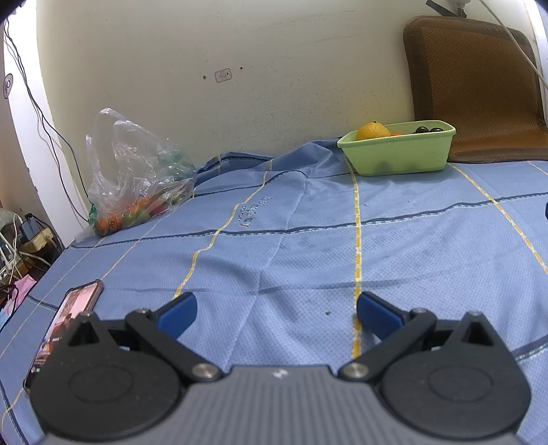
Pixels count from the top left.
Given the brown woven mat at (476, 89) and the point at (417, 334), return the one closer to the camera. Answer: point at (417, 334)
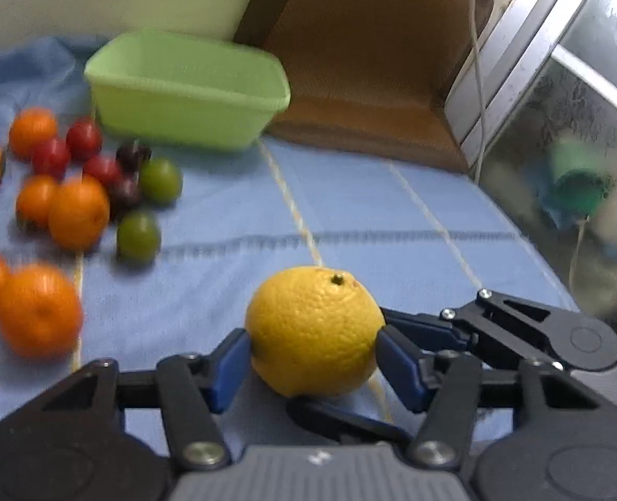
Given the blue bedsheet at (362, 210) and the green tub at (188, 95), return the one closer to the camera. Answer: green tub
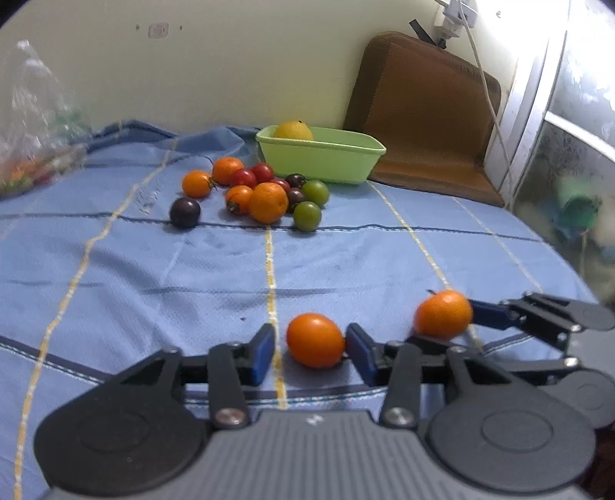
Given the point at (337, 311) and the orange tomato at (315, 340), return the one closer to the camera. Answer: orange tomato at (315, 340)
